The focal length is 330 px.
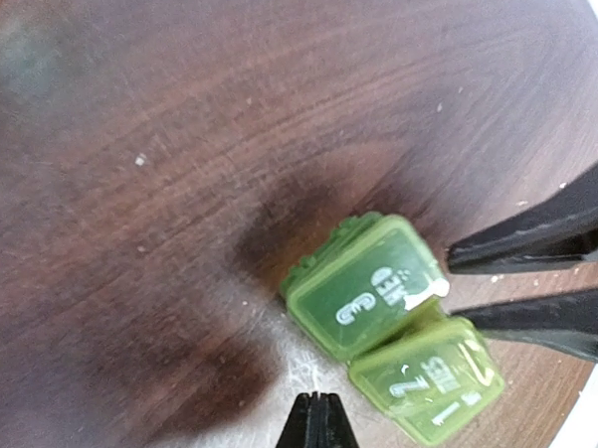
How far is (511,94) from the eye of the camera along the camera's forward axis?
0.17 meters

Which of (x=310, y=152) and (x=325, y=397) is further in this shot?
(x=310, y=152)

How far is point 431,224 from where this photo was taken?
0.447 ft

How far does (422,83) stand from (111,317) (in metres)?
0.16

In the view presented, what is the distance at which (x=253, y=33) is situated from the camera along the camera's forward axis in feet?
0.38

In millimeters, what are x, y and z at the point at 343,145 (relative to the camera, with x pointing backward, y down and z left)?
(-124, -30, -17)

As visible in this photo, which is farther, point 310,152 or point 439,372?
point 310,152

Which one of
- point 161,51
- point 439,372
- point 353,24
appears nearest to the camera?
point 439,372

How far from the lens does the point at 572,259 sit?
9.6 cm

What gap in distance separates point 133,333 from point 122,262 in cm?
2.3

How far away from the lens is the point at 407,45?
14.0cm

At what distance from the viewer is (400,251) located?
0.08 metres

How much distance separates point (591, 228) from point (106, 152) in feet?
0.49

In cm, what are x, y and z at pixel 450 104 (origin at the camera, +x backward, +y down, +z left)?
(-14.6, -5.9, -7.3)

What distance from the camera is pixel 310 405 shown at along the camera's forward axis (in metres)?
0.08

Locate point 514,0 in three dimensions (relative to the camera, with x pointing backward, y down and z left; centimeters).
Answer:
(-18.6, -18.0, -16.8)

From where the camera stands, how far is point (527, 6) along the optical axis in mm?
194

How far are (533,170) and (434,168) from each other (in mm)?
89

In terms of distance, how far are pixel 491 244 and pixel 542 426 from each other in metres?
0.21

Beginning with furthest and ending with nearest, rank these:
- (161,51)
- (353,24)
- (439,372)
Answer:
1. (353,24)
2. (161,51)
3. (439,372)

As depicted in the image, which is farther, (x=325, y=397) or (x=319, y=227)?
(x=319, y=227)

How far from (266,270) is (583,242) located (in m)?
0.12

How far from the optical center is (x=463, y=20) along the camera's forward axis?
0.16 metres
